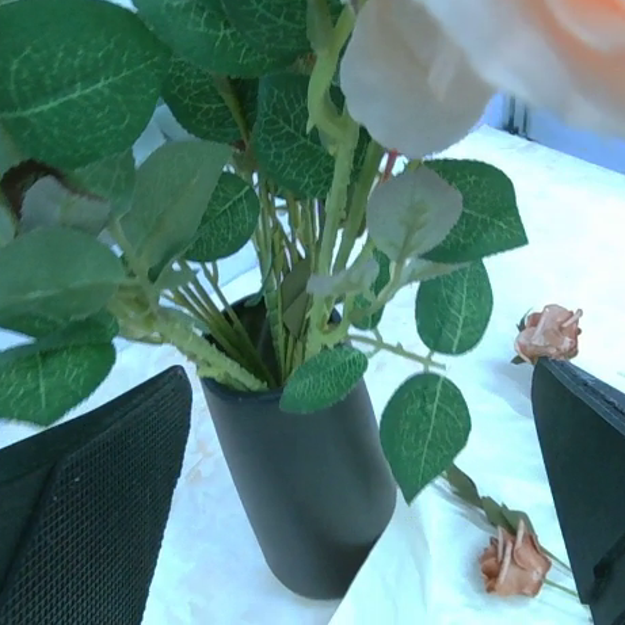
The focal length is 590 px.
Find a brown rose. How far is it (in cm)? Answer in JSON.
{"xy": [513, 560], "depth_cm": 35.9}
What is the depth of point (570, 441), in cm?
12.3
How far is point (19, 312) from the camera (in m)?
0.14
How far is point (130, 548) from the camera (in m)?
0.11
